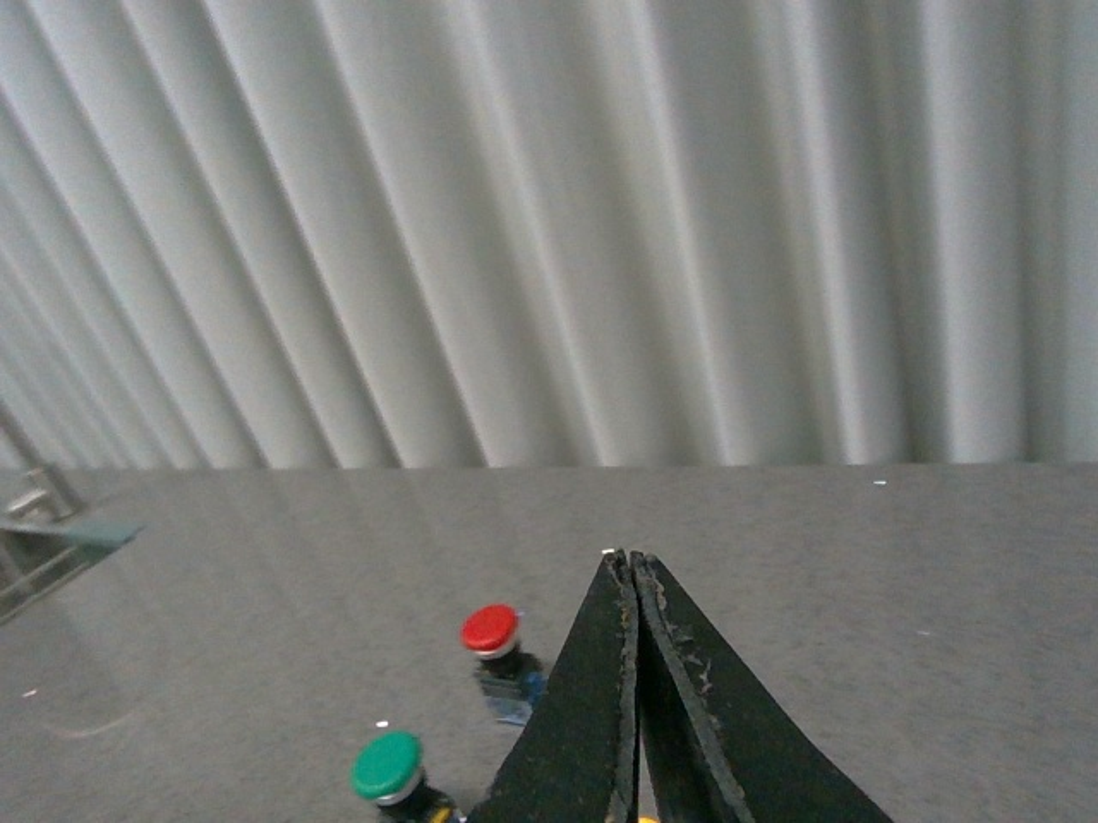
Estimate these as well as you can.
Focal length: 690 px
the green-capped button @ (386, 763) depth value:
332 mm
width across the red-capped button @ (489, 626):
35 mm
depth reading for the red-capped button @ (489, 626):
415 mm
